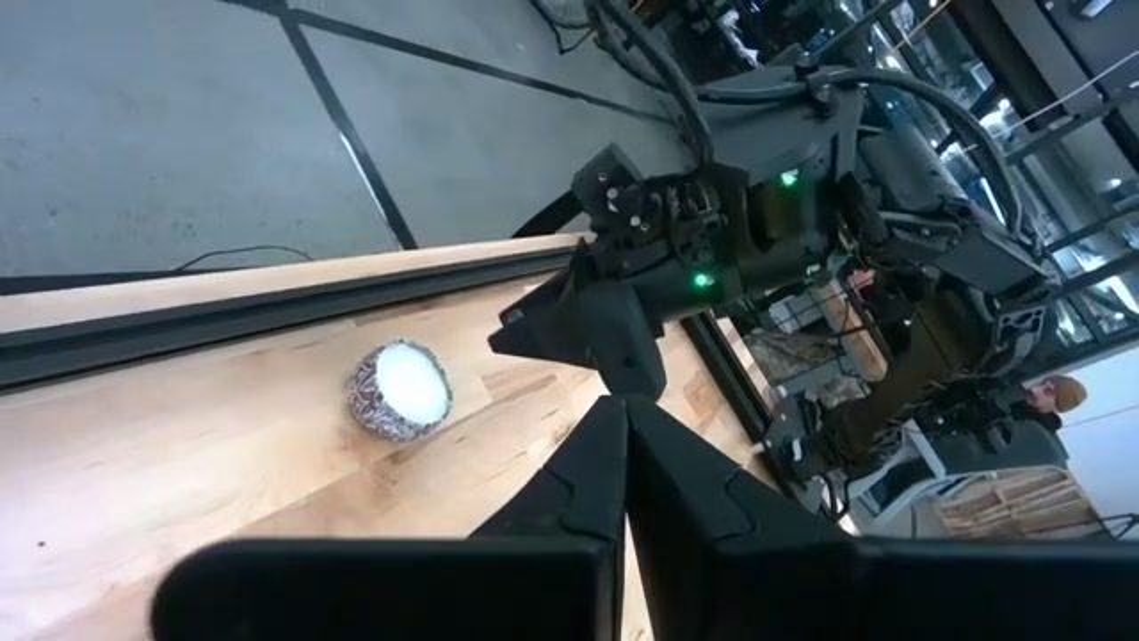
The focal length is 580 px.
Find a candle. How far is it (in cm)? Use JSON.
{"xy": [401, 390], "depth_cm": 35.5}
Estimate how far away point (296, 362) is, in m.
0.350
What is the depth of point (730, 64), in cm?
407.2
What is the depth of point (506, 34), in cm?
313.2
